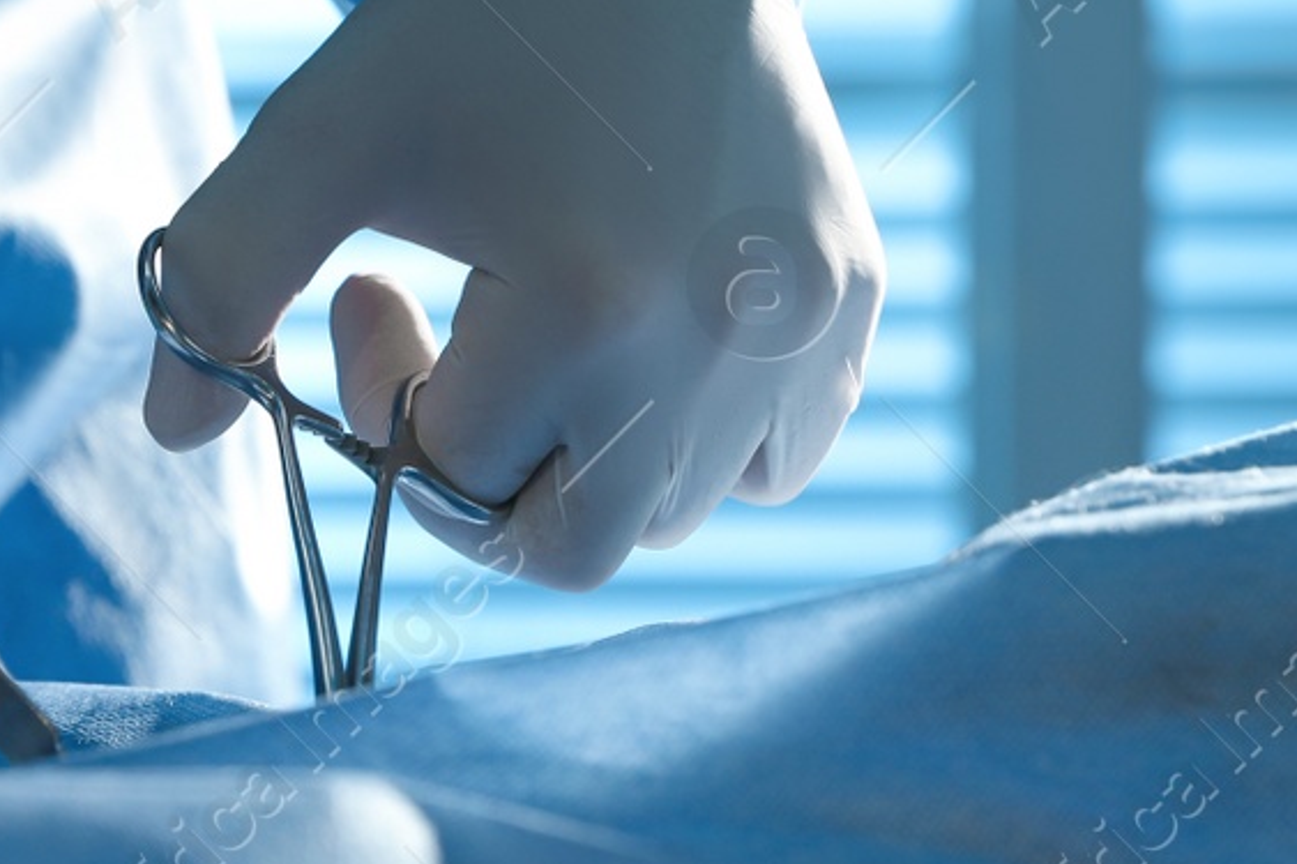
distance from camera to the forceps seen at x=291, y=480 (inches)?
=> 25.0 inches.
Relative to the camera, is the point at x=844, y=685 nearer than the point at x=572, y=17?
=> Yes.
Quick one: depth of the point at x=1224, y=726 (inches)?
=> 19.4 inches.
